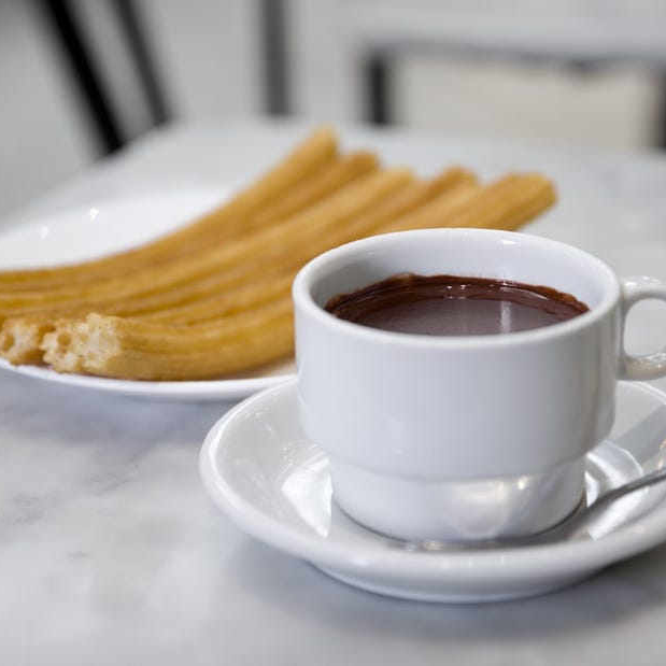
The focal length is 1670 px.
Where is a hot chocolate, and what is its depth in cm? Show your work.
Location: (455, 306)
Edges: (326, 303), (586, 308)
Size in pixels = √((586 - 326)² + (308 - 303)²) = 260 px
True size ≈ 7.6 cm
Distance from the camera = focal length × true size / size in pixels = 1670 × 7.6 / 260 = 48.8 cm
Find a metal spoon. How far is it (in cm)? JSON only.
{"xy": [650, 479], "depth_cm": 47.7}
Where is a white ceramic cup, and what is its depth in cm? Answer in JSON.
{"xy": [467, 387], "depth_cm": 44.0}
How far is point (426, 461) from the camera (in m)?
0.449
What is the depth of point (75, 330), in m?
0.542
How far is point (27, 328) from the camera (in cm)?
55.2
